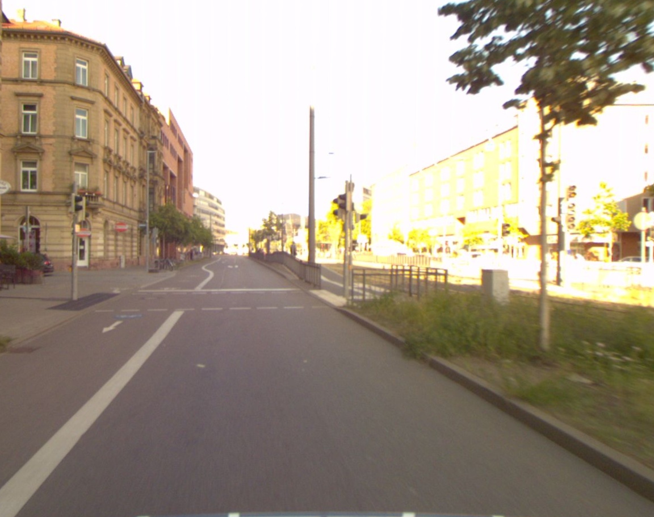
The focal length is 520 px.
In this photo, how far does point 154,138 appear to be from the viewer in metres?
51.7

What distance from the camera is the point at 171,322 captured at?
37.1 ft

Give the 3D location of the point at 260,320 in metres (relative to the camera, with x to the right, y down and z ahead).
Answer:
(-1.70, 1.44, 12.05)

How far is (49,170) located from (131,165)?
1305 cm

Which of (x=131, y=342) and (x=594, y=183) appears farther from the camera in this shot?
(x=594, y=183)

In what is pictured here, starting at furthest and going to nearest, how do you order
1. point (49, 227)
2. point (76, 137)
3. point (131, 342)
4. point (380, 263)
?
point (380, 263), point (76, 137), point (49, 227), point (131, 342)

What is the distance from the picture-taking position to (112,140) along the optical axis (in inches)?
1472

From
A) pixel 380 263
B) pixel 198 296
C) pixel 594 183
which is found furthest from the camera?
pixel 594 183

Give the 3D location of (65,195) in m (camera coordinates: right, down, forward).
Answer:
(-17.71, -4.25, 31.90)

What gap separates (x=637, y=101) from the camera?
56230 millimetres

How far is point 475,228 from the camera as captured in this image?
268 ft

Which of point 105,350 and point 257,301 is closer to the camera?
point 105,350

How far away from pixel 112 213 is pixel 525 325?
35053mm

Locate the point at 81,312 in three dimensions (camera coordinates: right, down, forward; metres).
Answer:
(-6.66, 1.45, 12.87)

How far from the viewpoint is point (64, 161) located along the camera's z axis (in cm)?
3185

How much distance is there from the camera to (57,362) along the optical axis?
289 inches

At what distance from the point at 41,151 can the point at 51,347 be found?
1108 inches

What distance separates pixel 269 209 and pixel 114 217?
18945 mm

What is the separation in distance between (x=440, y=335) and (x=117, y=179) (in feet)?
123

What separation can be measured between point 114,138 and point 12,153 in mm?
8851

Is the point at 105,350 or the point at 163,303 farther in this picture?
the point at 163,303

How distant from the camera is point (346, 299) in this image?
16143 mm

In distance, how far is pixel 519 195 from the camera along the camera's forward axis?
69.6m
